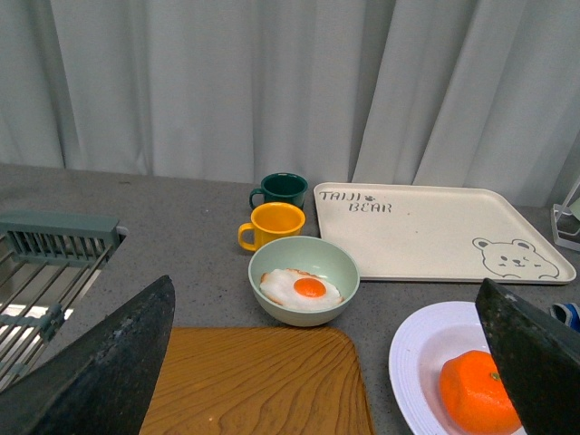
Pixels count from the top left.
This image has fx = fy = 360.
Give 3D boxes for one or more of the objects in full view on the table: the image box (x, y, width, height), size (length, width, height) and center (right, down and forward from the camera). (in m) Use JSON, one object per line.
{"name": "light green bowl", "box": [248, 236, 112, 91], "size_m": [0.129, 0.129, 0.056], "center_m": [0.018, 0.088, 0.455]}

